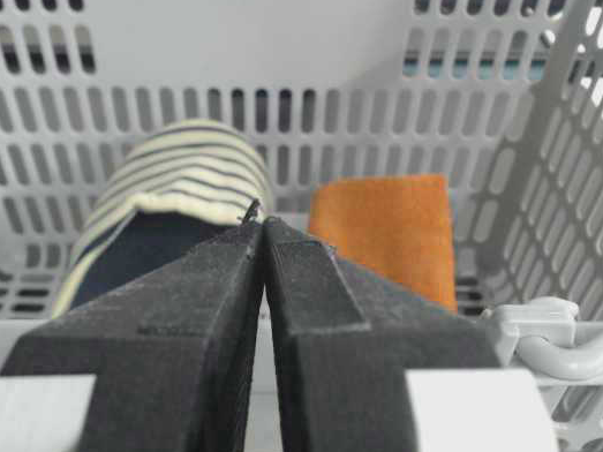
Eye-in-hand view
Give a pixel on any tall slotted walls, and its distance along the optical axis in mm. It may not be in the frame, in which case answer "null".
Answer: (270, 60), 468 millimeters
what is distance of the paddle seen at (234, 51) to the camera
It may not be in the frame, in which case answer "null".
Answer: null
Could you tell me how far apart point (518, 258) and point (93, 269) really are?
Answer: around 295 millimeters
